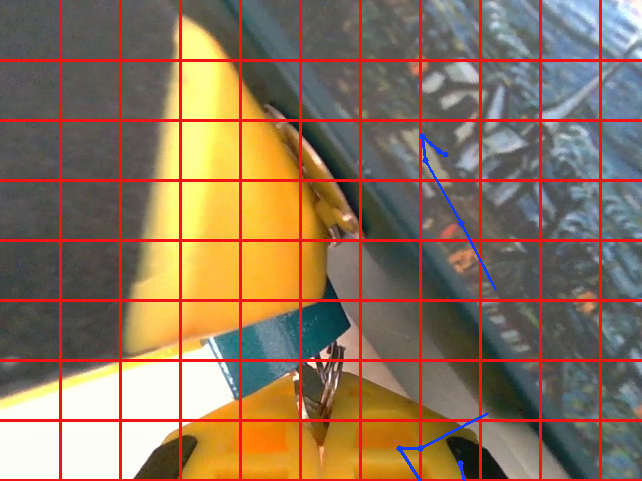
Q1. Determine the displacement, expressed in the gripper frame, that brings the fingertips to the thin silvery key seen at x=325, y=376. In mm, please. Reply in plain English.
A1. To land the fingertips on the thin silvery key seen at x=325, y=376, translate the gripper 0mm right, 16mm up and 11mm back.

